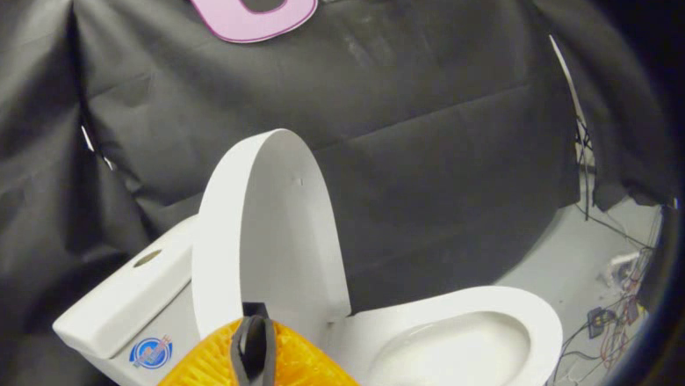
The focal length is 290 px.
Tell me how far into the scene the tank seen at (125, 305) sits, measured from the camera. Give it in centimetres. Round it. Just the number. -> 16
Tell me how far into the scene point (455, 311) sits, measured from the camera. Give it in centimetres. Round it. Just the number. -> 37
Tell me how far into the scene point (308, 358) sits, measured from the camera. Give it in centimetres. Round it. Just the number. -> 10
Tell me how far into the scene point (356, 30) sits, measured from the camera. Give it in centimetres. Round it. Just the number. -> 55
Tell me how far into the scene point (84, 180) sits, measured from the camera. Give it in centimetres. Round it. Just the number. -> 37
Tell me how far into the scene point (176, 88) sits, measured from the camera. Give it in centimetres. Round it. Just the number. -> 51
